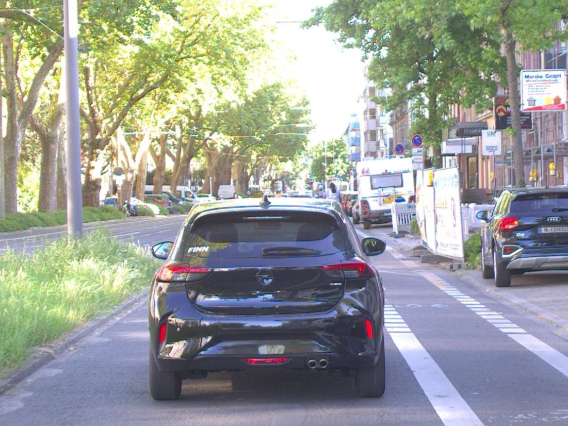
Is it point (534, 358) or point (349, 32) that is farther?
point (349, 32)

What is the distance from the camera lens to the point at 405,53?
55.4m

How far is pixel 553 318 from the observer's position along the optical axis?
21.2 metres

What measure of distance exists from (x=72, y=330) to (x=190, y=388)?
478 cm

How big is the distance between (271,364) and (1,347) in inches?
108

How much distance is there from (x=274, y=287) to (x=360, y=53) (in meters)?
44.7

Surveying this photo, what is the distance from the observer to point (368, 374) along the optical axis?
11.9m

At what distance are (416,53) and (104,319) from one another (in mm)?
35902

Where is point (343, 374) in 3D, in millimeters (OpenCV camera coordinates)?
(413, 1112, 12266)

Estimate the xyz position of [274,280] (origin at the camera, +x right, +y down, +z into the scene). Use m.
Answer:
(-0.06, 0.45, 11.91)

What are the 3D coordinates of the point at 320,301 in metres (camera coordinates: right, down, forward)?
(0.24, 0.59, 11.88)

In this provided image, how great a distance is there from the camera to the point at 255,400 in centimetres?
1278

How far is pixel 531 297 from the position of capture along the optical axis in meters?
25.0

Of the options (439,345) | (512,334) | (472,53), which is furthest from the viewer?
(472,53)

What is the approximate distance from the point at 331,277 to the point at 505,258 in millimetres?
17108

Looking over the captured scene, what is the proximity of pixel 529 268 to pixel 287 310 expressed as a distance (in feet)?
51.2

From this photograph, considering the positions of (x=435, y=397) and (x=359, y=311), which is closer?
(x=359, y=311)

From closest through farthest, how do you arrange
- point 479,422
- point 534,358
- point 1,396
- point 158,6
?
point 479,422, point 1,396, point 534,358, point 158,6

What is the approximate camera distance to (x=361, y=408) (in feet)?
40.3

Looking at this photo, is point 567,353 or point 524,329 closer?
point 567,353

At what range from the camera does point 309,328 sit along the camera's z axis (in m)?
11.8

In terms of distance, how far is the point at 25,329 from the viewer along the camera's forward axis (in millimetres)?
14741

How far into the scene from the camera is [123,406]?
493 inches
